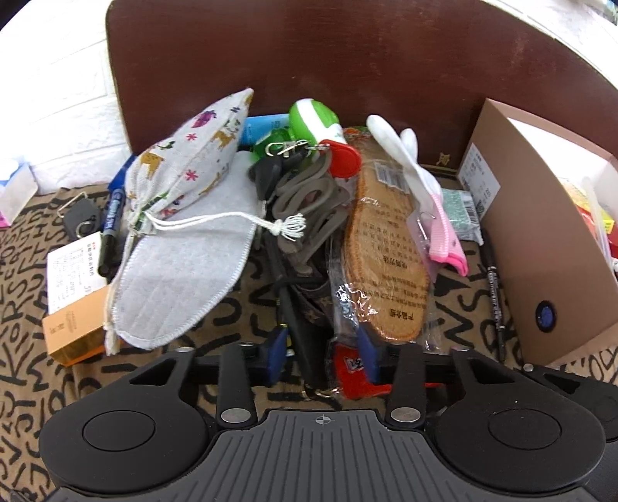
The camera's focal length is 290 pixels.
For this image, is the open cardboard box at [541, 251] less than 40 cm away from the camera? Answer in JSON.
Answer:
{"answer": true}
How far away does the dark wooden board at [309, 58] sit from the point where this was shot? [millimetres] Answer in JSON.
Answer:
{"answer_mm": 226}
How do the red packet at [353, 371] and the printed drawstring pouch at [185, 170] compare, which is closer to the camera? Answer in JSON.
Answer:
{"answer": "red packet"}
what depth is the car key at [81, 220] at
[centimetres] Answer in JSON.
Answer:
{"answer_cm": 22.1}
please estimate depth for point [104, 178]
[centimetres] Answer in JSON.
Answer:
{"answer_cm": 28.5}
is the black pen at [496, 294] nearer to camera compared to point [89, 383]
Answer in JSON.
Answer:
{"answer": false}
